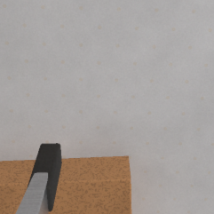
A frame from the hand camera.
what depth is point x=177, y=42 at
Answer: 0.27 m.
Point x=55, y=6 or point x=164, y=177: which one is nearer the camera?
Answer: Point x=55, y=6.
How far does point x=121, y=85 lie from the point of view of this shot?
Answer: 0.28 m.
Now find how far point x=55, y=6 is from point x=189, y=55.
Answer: 0.09 m.
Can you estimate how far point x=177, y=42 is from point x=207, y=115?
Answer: 0.06 m.
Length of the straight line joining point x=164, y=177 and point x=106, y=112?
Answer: 0.07 m.
